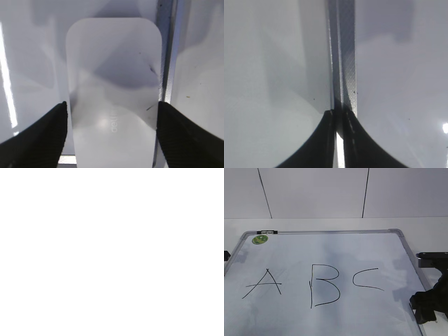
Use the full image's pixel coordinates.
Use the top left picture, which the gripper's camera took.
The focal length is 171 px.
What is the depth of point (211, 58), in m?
0.150
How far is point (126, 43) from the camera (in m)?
0.109
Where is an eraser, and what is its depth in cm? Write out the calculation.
Position in the image: (113, 87)
Edge pixels: (69, 92), (159, 92)
Size in pixels = 159 - 69 = 90 px
Actual size: about 6.0 cm
Depth = focal length * actual size / size in pixels = 171 * 6.0 / 90 = 11.4 cm
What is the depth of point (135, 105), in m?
0.118
